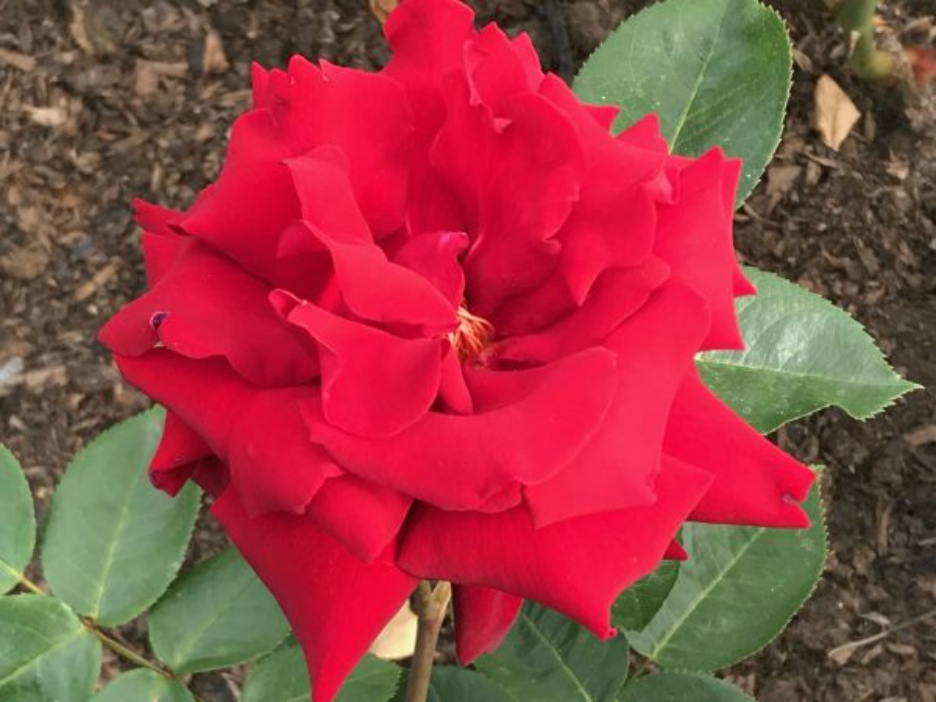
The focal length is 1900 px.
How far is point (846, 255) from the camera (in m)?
0.59
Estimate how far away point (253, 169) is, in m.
0.30
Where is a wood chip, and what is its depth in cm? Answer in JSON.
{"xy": [833, 113], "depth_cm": 61.3}
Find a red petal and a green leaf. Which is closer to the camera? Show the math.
Red petal: at (554, 549), depth ≈ 29.0 cm
Green leaf: at (116, 526), depth ≈ 39.7 cm
Depths: 29.0 < 39.7
Closer: red petal
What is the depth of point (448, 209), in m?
0.33
